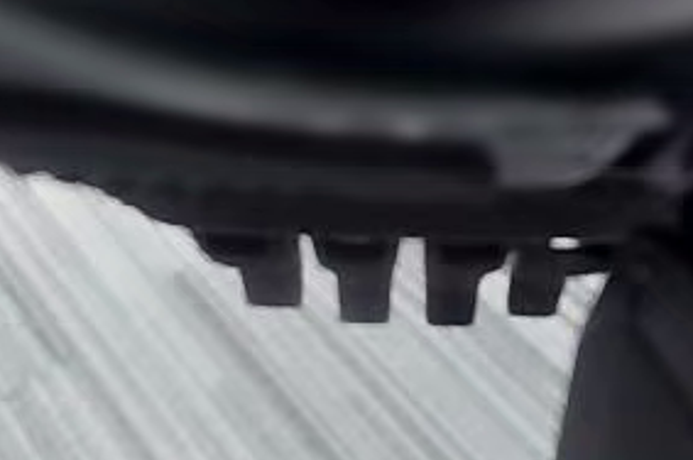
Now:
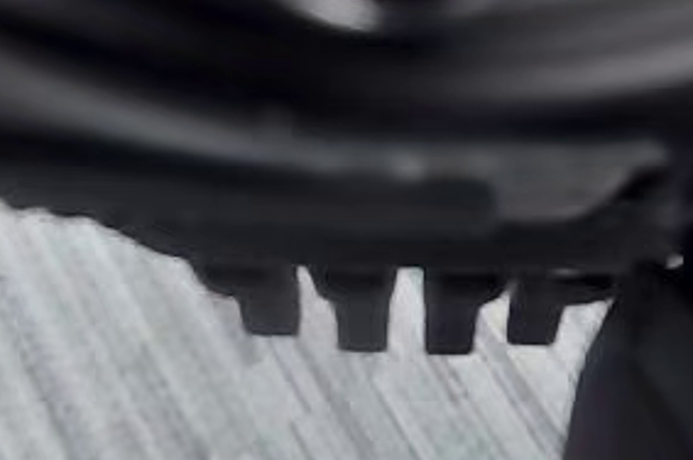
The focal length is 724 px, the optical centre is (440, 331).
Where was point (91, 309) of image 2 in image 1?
out of view
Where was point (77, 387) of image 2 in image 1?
out of view
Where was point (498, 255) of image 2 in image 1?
on the gripper
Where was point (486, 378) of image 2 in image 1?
out of view
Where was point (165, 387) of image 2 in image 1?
out of view
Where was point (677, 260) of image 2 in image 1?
on the gripper
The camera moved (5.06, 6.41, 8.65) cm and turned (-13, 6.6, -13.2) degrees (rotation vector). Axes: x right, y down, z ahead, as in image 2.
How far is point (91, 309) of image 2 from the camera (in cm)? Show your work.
Match in image 1: out of view, so can't triangulate
Depth ≈ 50.4 cm
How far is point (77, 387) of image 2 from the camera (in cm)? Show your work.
Match in image 1: out of view, so can't triangulate
Depth ≈ 49.1 cm
